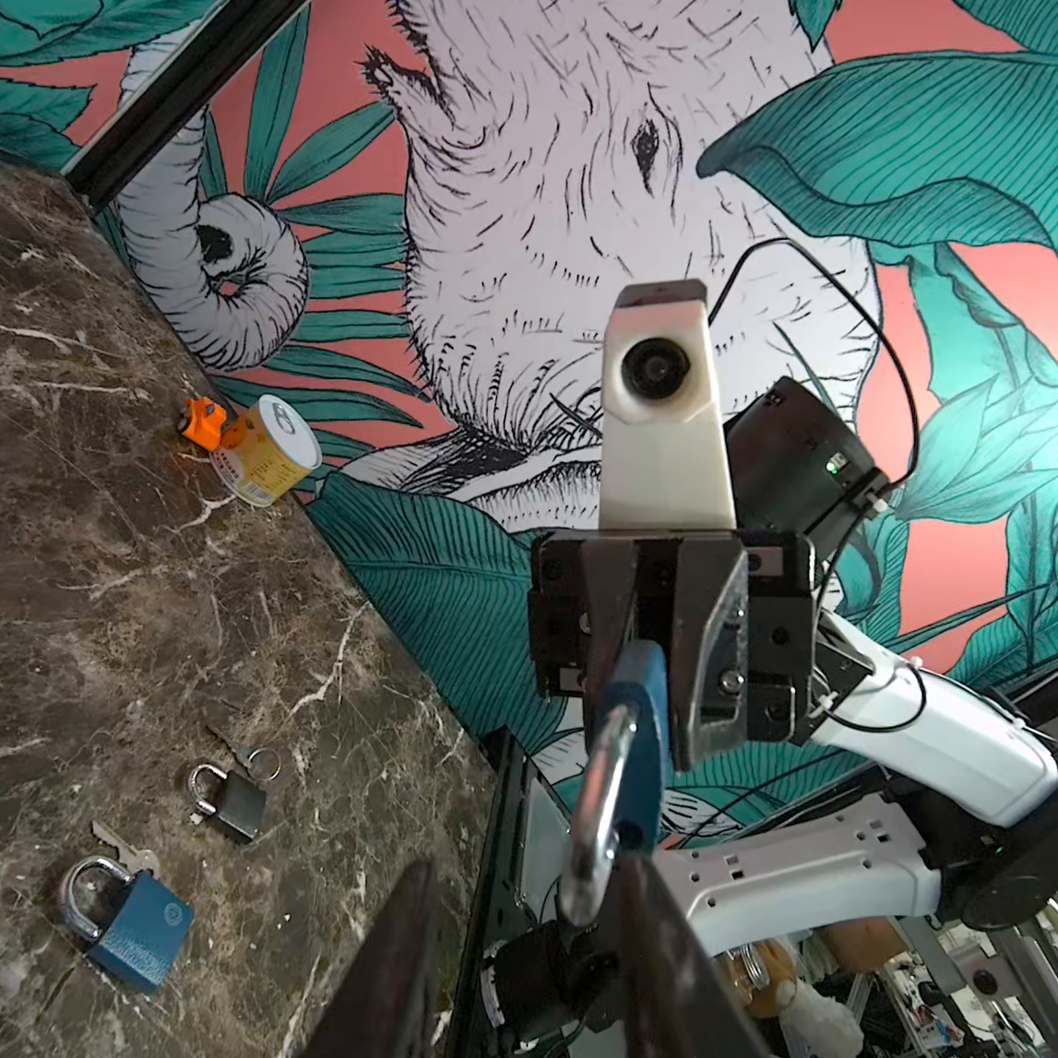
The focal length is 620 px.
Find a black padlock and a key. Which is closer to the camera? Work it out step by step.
Black padlock: at (242, 804), depth ≈ 37.5 cm
Key: at (137, 859), depth ≈ 31.6 cm
Compare the depths: 31.6 < 37.5
Closer: key
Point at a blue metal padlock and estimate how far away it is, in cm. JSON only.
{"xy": [137, 947], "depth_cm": 28.2}
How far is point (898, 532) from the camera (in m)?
0.68
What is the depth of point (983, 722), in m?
0.37
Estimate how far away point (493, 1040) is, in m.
0.45
